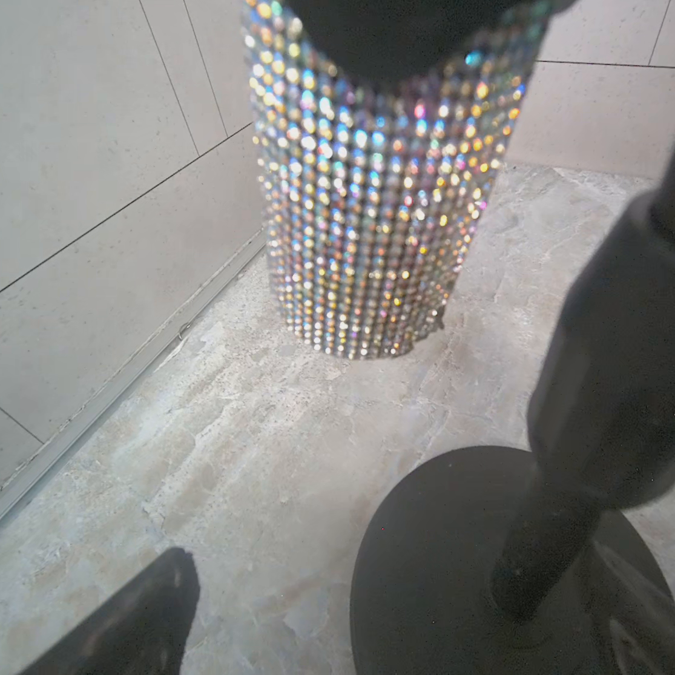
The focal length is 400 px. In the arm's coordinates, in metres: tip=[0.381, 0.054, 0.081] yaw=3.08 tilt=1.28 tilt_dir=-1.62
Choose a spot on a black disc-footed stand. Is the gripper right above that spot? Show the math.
Black disc-footed stand: pixel (454, 547)
Where the gripper would land: (399, 626)
Gap right in the picture ≈ 0.021 m
Gap up in the picture ≈ 0.022 m
Picture right, in the arm's axes = (cos(yaw), sin(yaw)) = (cos(3.08), sin(3.08)) = (-0.998, 0.062)
Picture up, in the arm's axes = (-sin(yaw), cos(yaw)) = (-0.062, -0.998)
Move = gap right × picture right + gap up × picture up = 0.021 × (-0.998, 0.062) + 0.022 × (-0.062, -0.998) = (-0.022, -0.021) m
Target = tip + move = (0.381, 0.054) + (-0.022, -0.021) = (0.359, 0.033) m
Distance to move = √((-0.022)² + (-0.021)²) = 0.030 m
Lined up (within 0.02 m)? 0.030 ≥ 0.02, so no
